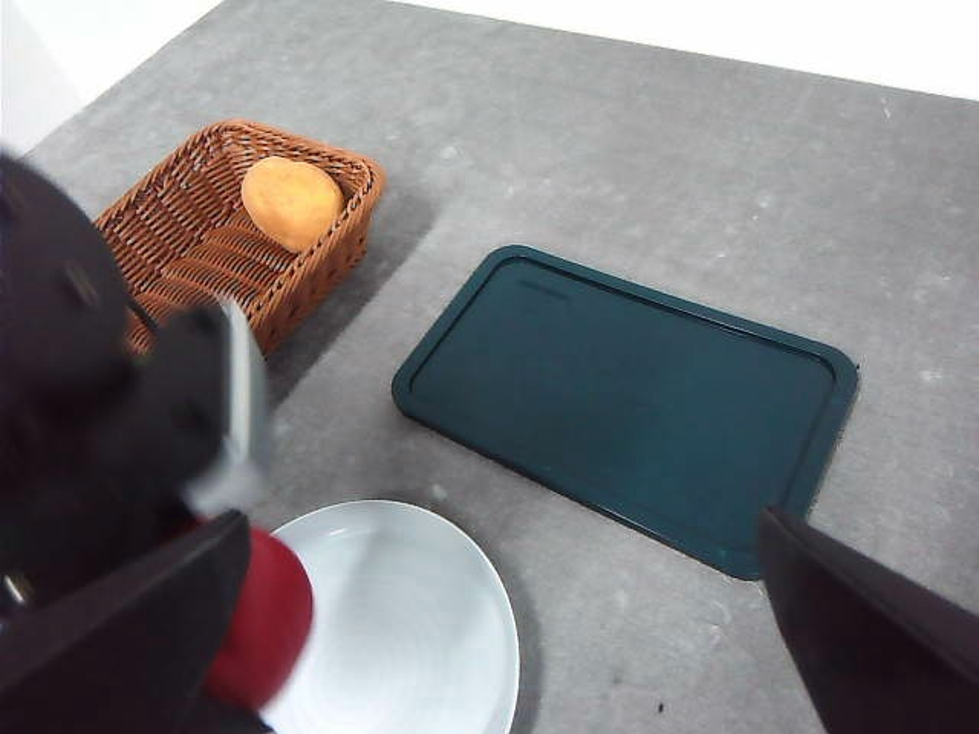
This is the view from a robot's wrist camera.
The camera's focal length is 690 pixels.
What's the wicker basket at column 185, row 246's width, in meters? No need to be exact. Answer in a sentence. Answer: To fit around the wicker basket at column 185, row 246, the fingers should spread 0.19 meters.
